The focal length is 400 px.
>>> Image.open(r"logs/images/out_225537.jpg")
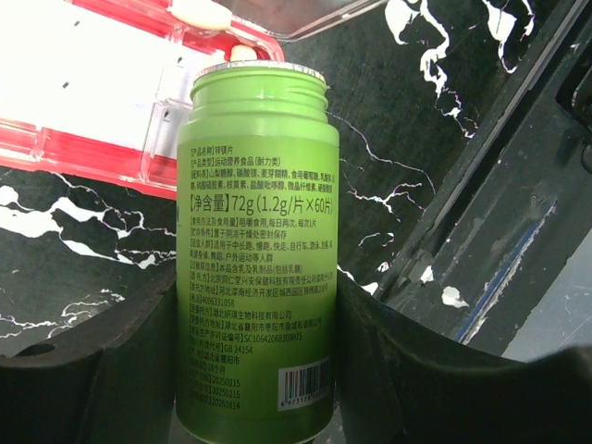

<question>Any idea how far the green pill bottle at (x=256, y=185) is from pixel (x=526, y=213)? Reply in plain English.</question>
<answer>~23.3 cm</answer>
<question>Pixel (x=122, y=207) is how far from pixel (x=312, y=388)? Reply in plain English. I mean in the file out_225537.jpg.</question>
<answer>Just about 10.3 cm.</answer>
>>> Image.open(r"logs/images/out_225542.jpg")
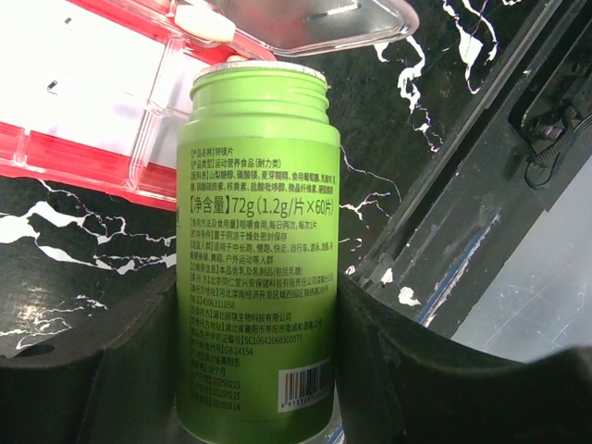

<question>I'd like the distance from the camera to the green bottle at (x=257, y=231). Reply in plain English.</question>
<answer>Its depth is about 9.9 cm.</answer>
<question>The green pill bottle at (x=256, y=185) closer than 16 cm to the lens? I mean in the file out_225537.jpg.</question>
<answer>Yes</answer>
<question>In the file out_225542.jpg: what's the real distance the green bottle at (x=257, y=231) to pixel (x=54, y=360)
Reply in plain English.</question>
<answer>They're about 5.3 cm apart.</answer>
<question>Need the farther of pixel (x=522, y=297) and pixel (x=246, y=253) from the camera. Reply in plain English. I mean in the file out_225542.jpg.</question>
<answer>Farther: pixel (x=522, y=297)</answer>
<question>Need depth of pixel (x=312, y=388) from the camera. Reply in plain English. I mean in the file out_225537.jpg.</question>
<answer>I'd say 10.7 cm.</answer>
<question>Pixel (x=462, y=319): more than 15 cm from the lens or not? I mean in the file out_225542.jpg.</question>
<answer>Yes</answer>
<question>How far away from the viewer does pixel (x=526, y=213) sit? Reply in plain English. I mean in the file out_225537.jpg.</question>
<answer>Somewhere near 27.0 cm.</answer>
